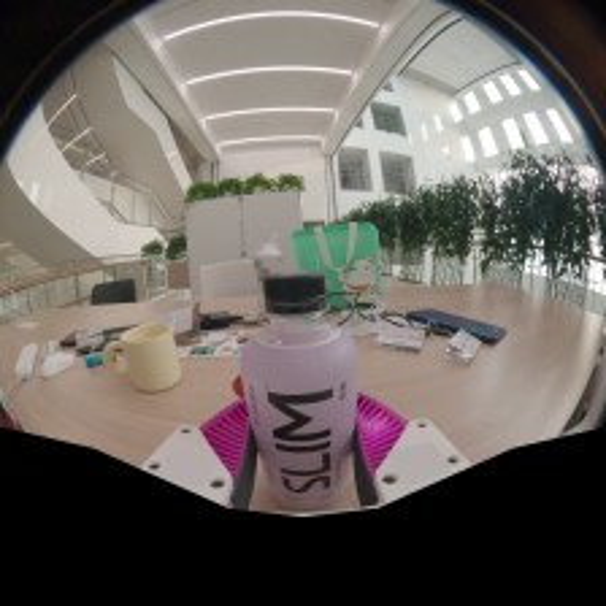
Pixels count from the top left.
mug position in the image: (147,355)
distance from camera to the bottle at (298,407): 0.08 m
